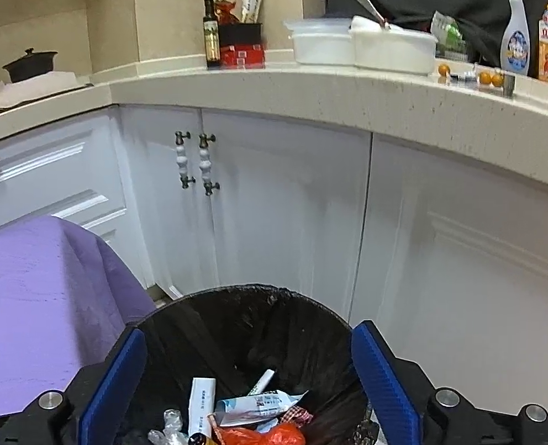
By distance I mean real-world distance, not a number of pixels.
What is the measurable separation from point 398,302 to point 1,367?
0.464 metres

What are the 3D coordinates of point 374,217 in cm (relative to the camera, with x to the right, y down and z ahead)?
(12.9, -0.8, 42.0)

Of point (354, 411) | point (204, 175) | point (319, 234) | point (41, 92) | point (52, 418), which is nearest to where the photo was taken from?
point (52, 418)

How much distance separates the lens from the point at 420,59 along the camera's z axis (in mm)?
523

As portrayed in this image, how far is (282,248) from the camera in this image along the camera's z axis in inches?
22.56

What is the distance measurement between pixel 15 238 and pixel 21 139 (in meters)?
0.444

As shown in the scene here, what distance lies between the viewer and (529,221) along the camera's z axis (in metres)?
0.268

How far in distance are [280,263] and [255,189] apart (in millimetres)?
136

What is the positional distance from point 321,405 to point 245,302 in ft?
0.531

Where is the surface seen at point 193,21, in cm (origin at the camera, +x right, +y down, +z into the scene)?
(-25.6, -68.2, 97.3)

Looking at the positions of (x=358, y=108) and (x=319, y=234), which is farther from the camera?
(x=319, y=234)

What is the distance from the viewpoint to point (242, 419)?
34.6 cm

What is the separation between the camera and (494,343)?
0.330 meters

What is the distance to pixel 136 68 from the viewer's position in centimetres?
89.8

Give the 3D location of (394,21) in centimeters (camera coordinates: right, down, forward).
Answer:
(34.0, -55.7, 78.0)

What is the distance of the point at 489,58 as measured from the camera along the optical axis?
0.649 meters

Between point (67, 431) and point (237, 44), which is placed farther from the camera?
point (237, 44)

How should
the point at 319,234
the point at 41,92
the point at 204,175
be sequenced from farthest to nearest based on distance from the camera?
the point at 41,92 → the point at 204,175 → the point at 319,234

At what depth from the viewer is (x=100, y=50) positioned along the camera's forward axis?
3.560ft

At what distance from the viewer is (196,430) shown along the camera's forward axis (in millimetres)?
333

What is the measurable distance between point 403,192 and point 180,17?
96.2 centimetres

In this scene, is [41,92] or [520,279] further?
[41,92]

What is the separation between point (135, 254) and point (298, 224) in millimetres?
726
